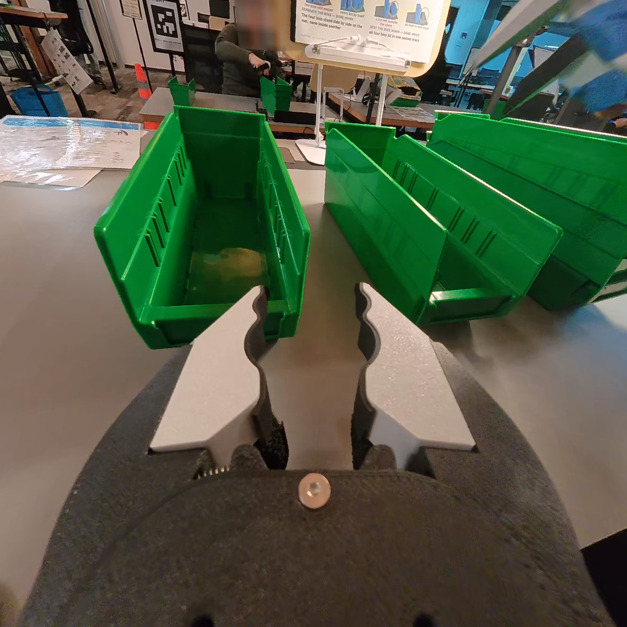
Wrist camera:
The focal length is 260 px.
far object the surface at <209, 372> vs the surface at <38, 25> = surface at <38, 25>
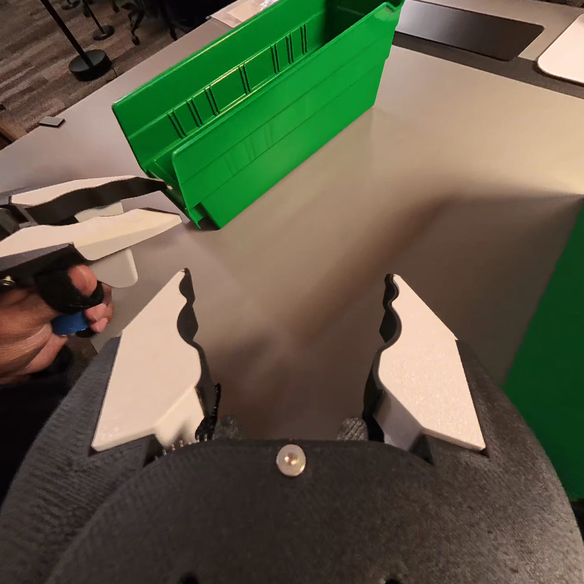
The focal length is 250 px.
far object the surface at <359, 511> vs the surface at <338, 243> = surface at <338, 243>
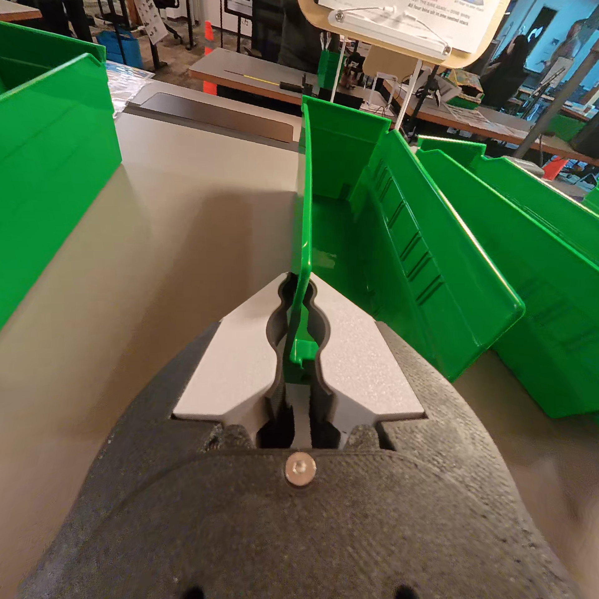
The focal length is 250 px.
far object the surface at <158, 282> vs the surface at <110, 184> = surface at <110, 184>
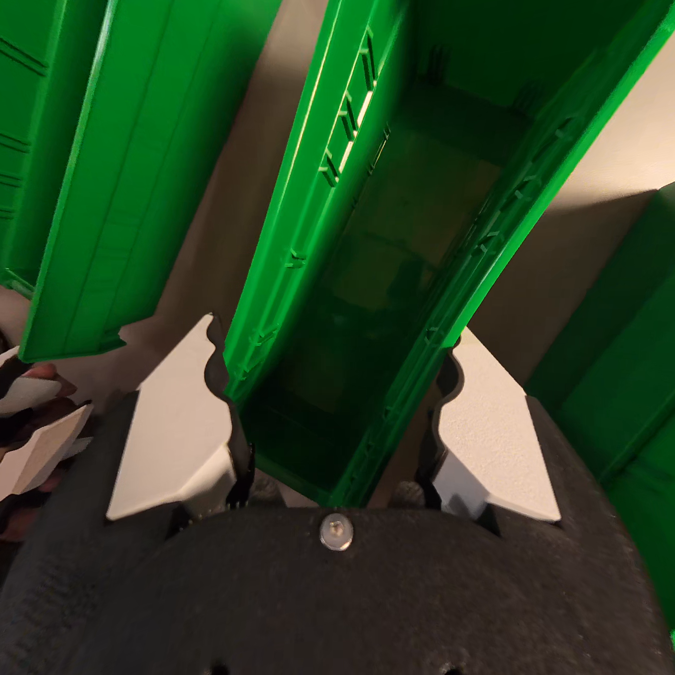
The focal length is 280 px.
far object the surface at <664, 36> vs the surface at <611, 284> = surface at <611, 284>
